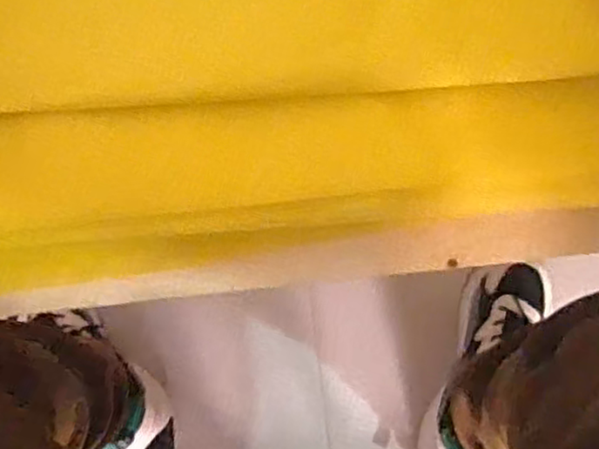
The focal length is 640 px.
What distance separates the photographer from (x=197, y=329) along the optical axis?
801 millimetres

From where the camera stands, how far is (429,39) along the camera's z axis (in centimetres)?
32.3

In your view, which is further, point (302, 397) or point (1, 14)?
point (302, 397)

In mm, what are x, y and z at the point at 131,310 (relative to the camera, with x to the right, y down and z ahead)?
(-198, 96, 775)

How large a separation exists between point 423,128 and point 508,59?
0.183 ft

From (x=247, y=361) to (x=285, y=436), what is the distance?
9.9cm

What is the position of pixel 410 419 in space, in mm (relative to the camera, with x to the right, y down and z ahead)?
(126, 216, 788)

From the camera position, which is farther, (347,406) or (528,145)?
(347,406)

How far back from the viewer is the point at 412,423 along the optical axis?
2.581 feet

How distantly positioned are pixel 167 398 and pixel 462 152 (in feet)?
1.832

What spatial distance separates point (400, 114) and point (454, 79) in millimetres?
33

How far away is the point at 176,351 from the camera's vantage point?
31.19 inches

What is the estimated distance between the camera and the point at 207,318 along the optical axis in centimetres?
80.6

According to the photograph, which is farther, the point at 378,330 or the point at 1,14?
the point at 378,330

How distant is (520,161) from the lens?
0.327 meters

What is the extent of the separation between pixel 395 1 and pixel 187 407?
1.966 ft

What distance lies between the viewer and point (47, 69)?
0.319m

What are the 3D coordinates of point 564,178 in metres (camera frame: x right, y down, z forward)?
(0.135, -0.025, 0.331)

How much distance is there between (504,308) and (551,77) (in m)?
0.450

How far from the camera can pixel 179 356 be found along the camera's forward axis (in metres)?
0.794

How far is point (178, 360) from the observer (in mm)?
793
